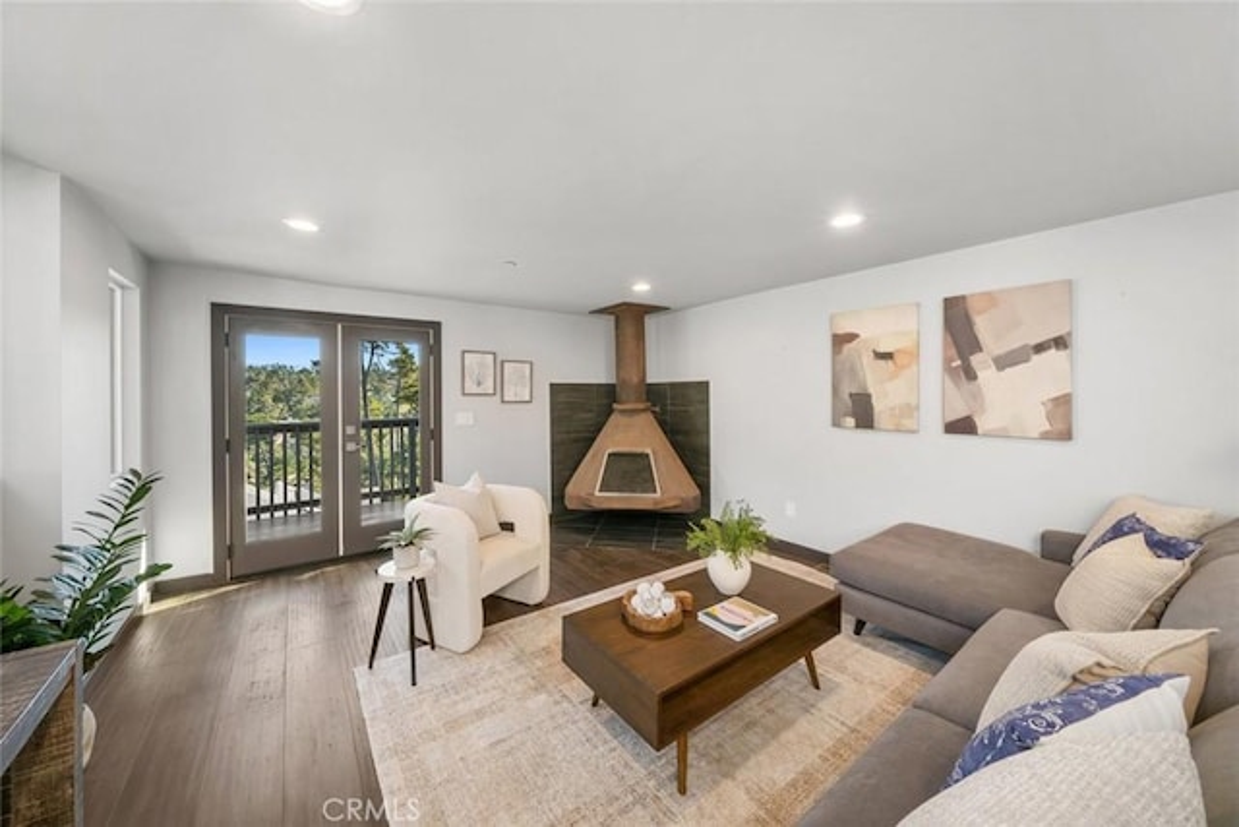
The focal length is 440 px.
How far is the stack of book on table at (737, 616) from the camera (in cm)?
185.2
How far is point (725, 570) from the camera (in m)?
2.102
